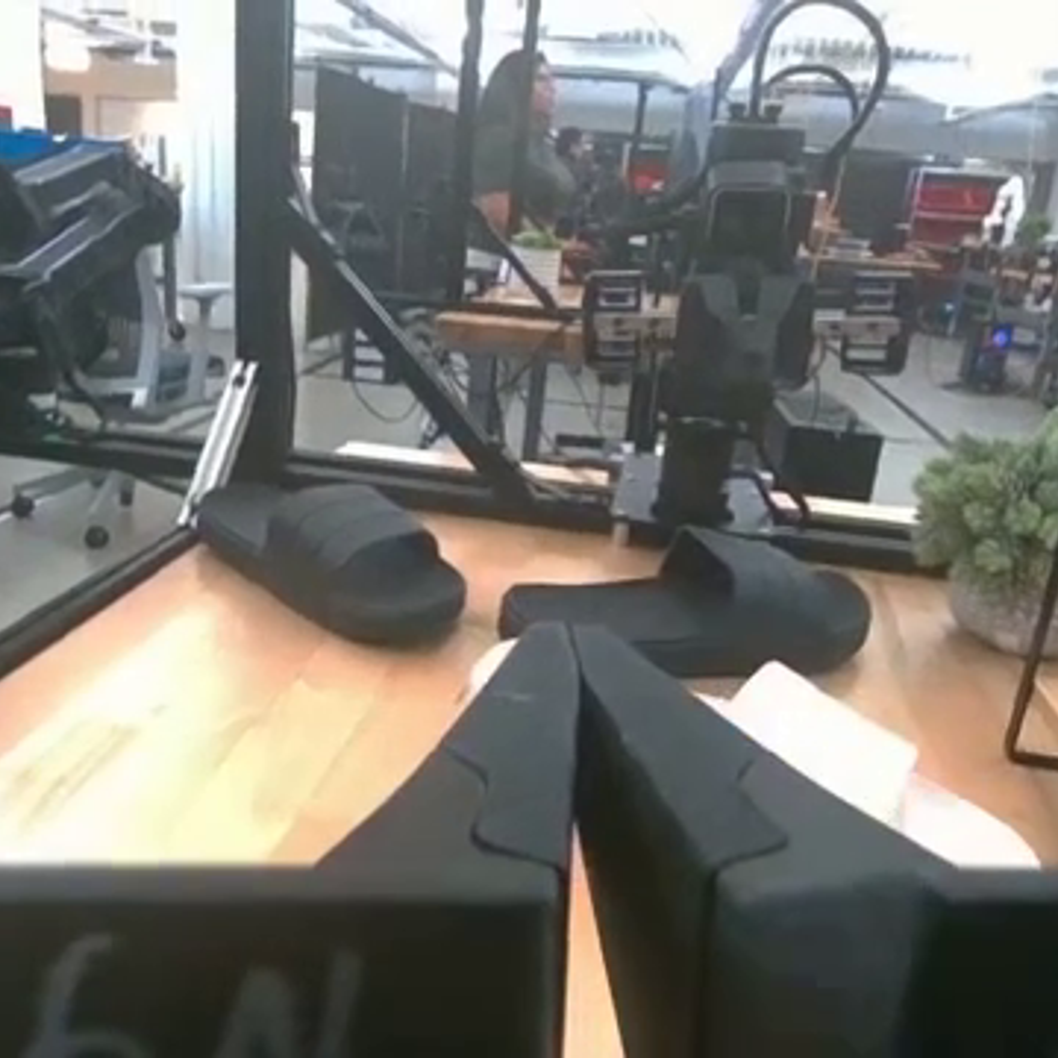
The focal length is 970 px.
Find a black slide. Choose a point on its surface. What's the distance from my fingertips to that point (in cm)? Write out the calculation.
Where the fingertips would meet: pixel (580, 693), depth ≈ 10.9 cm
Black slide: pixel (327, 545), depth ≈ 57.5 cm
Forward = object depth - fingertip depth = 57.5 - 10.9 = 46.6 cm
Right of the fingertips ≈ -10.6 cm
Down from the fingertips ≈ -0.9 cm
Straight-line distance = √(forward² + right² + down²) = √(46.6² + (-10.6)² + (-0.9)²) = 47.8 cm
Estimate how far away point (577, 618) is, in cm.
54.5
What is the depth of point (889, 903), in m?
0.04
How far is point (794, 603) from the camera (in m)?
0.55
